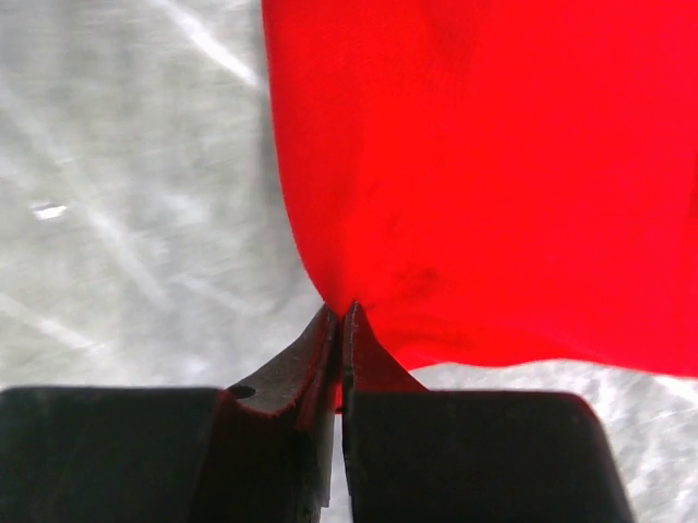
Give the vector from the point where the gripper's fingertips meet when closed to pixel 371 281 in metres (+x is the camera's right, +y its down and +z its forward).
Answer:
(0.011, -0.010, 0.013)

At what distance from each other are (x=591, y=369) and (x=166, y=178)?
190 millimetres

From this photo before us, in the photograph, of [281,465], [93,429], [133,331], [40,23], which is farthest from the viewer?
[133,331]

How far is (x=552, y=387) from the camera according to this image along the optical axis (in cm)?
18.9

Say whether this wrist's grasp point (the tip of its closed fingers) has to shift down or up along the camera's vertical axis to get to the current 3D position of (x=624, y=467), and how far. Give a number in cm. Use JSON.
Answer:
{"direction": "down", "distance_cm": 8.4}

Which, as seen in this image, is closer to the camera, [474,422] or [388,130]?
[474,422]

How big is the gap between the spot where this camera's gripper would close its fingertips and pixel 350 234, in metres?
0.028

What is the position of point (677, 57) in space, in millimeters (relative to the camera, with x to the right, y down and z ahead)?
(103, -65, 136)

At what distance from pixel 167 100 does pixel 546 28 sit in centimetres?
12.4

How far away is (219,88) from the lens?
0.460 feet

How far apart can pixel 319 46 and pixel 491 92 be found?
58mm

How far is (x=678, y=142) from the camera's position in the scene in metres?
0.147

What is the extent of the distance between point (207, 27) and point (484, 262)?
4.86 inches

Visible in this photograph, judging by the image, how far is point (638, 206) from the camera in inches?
6.14

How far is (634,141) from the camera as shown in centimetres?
14.8

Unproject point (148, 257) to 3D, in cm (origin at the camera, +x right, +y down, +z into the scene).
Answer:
(-7.8, -0.1, 16.1)

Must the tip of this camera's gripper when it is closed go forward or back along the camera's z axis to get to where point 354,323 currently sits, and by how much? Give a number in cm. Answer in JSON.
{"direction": "back", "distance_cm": 2.9}

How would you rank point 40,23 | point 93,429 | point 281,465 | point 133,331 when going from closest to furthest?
point 93,429, point 281,465, point 40,23, point 133,331

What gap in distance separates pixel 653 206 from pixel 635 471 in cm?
13.8

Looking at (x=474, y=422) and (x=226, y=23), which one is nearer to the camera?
(x=474, y=422)

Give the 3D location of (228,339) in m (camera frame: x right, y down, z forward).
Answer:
(-0.053, 0.033, 0.175)

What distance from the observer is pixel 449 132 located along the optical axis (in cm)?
14.6

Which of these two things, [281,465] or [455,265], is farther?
[455,265]

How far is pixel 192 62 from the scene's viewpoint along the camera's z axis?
0.137 m

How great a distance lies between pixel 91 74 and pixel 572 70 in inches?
6.14

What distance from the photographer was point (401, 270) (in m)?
0.161

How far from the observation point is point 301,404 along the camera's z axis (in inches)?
2.58
